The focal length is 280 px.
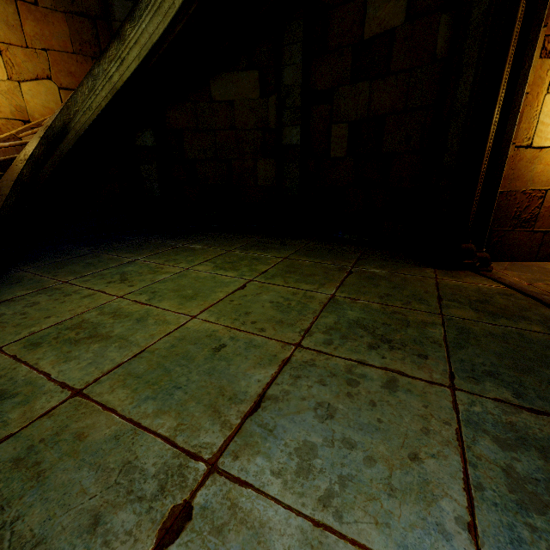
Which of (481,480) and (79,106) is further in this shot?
(79,106)

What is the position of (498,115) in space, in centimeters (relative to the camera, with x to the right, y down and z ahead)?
(290, -207, 357)

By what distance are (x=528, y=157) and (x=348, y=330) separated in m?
4.03

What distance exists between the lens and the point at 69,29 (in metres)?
5.23

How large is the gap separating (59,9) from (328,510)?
8.26 metres

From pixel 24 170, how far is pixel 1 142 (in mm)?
2389

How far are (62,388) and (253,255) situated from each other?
3315 mm

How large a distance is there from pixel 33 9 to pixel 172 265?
17.5ft

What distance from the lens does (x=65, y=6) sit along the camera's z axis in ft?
16.8

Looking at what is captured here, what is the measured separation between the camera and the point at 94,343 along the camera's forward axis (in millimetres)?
2361

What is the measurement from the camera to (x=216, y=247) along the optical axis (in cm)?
532

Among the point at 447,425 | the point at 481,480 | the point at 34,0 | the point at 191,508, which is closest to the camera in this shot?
the point at 191,508

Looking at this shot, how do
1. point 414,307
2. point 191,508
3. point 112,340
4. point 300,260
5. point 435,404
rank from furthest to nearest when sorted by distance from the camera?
point 300,260 > point 414,307 > point 112,340 > point 435,404 > point 191,508

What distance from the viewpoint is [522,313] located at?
2799 millimetres

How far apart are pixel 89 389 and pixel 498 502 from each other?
233 cm

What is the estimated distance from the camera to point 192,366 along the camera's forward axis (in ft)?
6.79

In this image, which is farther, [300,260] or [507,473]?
[300,260]

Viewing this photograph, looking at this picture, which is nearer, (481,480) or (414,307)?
(481,480)

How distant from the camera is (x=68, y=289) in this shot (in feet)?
11.4

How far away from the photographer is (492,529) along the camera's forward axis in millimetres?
1114

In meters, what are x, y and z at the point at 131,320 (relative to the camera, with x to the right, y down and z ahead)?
(-1.42, 0.45, 2.73)

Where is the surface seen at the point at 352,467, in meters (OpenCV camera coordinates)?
(0.38, 0.95, 1.36)

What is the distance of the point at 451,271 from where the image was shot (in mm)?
3988
